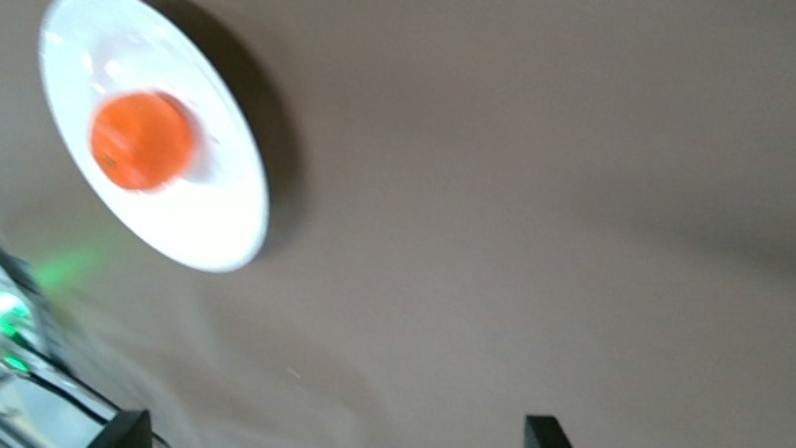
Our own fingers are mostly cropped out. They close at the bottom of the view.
Is the plate at [213, 216] less than 10 cm from the gripper's fingertips? no
In the wrist-mounted camera's frame, is an up or a down shift needed to point at the orange at [141, 139]? up
Estimate the left/right move needed to align the gripper with the orange at [141, 139]. left 15.2 cm
